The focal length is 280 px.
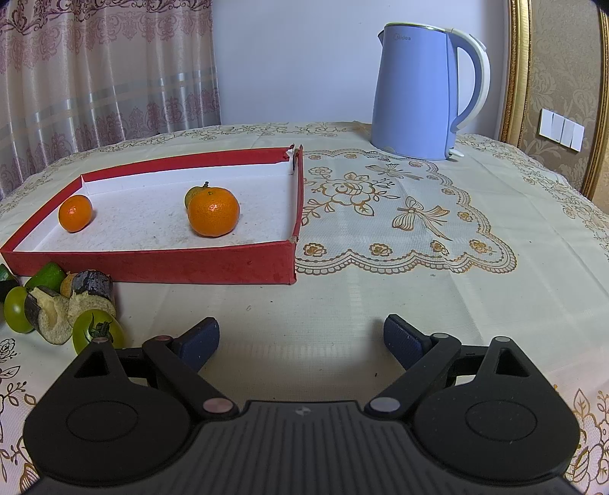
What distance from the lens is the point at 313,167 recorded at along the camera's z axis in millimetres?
359

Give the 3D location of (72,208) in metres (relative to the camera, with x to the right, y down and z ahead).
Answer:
(-0.245, -0.047, 0.229)

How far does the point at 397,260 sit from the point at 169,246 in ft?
0.603

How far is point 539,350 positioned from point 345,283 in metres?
0.143

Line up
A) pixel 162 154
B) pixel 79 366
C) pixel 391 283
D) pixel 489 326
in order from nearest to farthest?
pixel 79 366
pixel 489 326
pixel 391 283
pixel 162 154

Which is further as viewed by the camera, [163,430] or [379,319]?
[379,319]

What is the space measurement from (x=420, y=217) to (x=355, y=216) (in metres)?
0.065

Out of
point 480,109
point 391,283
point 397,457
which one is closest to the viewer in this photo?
point 397,457

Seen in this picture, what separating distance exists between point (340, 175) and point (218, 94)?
1.145 metres

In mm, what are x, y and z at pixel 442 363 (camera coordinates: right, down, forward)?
(40, 32, 71)

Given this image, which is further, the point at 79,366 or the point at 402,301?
the point at 402,301

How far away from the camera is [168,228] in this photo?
242 millimetres

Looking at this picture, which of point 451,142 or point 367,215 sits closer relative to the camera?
point 367,215

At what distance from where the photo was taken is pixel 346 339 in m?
0.151

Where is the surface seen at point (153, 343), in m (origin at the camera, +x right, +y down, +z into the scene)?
(-0.050, 0.030, 0.083)

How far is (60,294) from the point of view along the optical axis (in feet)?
0.473

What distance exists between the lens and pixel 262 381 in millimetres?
131

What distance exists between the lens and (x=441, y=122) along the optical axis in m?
0.373

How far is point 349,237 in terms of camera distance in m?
0.230

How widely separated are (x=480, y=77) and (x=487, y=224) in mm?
242

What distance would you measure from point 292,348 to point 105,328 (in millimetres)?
102

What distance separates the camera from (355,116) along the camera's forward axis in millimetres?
992

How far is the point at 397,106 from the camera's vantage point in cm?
38.6
